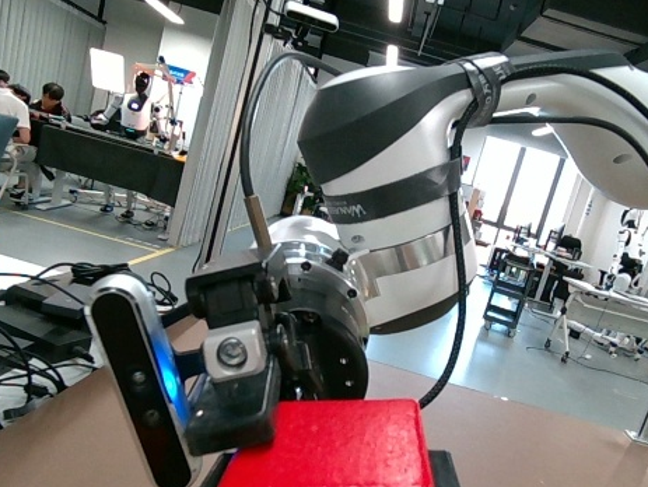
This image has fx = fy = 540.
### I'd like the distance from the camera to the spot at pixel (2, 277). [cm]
126.2 cm.

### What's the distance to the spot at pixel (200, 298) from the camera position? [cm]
16.4 cm.

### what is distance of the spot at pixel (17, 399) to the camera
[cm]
80.5 cm.

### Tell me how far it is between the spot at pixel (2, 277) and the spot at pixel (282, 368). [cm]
129.2 cm.

